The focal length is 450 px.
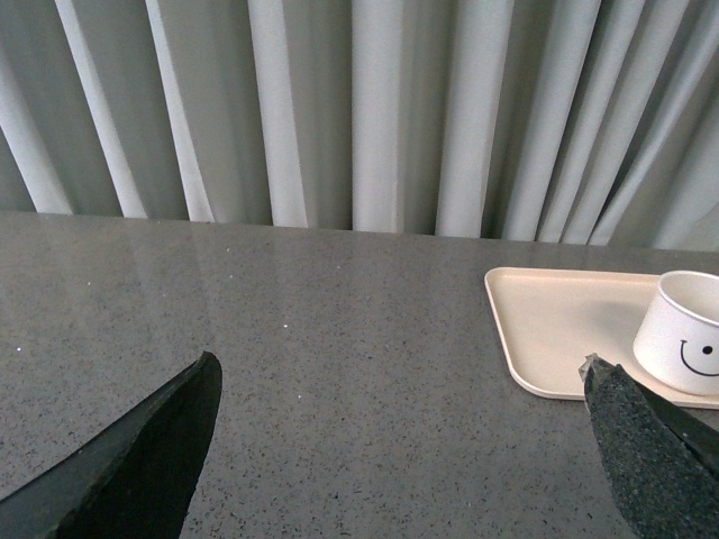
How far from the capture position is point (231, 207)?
721 millimetres

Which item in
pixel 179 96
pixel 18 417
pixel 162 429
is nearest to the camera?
pixel 162 429

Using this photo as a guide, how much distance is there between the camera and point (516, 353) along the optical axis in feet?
1.512

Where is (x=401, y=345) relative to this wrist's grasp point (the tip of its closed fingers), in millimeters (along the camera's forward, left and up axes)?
(366, -36, -51)

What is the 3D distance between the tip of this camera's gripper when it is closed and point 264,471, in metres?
0.282

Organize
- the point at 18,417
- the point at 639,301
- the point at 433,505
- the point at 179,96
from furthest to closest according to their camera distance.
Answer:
the point at 179,96, the point at 639,301, the point at 18,417, the point at 433,505

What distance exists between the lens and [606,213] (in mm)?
653

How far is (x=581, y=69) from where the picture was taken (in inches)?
21.23

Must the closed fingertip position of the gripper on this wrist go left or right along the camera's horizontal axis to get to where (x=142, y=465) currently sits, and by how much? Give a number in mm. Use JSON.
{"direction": "left", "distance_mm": 43}

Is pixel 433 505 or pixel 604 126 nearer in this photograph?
pixel 433 505

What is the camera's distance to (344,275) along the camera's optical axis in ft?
1.937

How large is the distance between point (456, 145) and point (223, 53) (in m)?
0.338

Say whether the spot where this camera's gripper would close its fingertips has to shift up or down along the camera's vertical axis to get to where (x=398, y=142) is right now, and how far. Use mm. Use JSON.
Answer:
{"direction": "up", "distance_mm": 203}

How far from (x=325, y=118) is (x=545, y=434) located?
48.5cm

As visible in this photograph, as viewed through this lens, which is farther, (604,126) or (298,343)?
(604,126)

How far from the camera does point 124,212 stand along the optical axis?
28.99 inches

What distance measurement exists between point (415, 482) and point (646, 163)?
0.528m

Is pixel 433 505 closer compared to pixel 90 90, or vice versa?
pixel 433 505

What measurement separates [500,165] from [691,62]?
0.799 feet

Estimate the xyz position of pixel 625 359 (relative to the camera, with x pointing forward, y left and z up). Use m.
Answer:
(0.452, -0.272, -0.085)

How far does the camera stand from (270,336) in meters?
0.479

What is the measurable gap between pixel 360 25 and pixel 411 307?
344 mm

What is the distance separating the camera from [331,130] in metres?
0.646

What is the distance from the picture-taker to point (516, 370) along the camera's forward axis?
0.439 metres

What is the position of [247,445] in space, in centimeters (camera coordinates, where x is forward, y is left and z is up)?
(35.9, 8.9, -13.6)

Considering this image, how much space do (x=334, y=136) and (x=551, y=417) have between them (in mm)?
465

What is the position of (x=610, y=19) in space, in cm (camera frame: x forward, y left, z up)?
(50.4, -28.7, 29.2)
